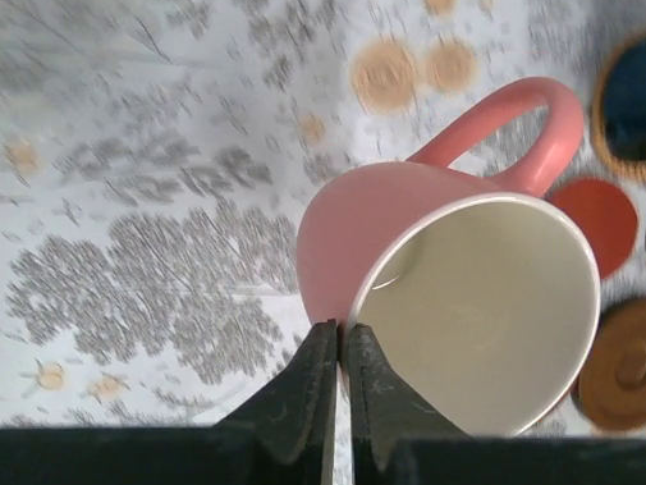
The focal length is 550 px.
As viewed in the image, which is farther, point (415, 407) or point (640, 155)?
point (640, 155)

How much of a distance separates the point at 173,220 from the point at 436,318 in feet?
0.527

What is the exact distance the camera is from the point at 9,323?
28.8cm

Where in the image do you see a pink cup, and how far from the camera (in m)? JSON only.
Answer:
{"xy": [381, 220], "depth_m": 0.149}

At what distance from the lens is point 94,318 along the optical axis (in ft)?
0.979

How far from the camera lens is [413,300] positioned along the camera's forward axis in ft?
0.696

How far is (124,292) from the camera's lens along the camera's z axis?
0.984 feet

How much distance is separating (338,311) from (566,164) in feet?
0.260

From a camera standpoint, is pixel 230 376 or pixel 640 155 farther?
pixel 230 376

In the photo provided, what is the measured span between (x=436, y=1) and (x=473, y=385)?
22.7 cm

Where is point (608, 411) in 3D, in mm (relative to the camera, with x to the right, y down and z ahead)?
(218, 129, 403)

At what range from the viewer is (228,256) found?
0.310 meters

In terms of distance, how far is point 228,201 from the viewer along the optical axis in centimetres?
30.4

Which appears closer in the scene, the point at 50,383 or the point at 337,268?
the point at 337,268

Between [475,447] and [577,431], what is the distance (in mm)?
441

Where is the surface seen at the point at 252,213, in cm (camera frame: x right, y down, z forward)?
(-3.9, -1.6, 30.9)

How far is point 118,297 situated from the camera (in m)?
0.299

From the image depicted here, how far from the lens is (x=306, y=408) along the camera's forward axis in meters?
0.085
